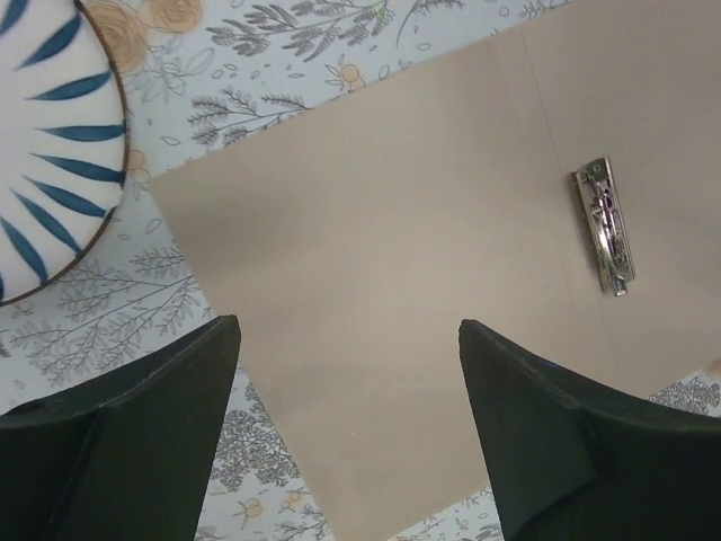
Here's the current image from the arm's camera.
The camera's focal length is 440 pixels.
I'd like to know which is nearer the camera: the spot at pixel [219, 141] or the spot at pixel [176, 434].
spot at pixel [176, 434]
From the camera's point of view, is the spot at pixel [429, 196] more than 20 centimetres away?
Yes
Find the distance between the spot at pixel [49, 109] and the camera. I need it in centimetres. Roughly is fine.
23
the camera and the spot at pixel [501, 21] more than 40 centimetres apart?
No
Is distance camera to the spot at pixel [123, 273] smaller than 60 centimetres?
Yes
Can you measure the spot at pixel [176, 434] to the spot at pixel [123, 273] (centimetres)? Roughly is fine.
20
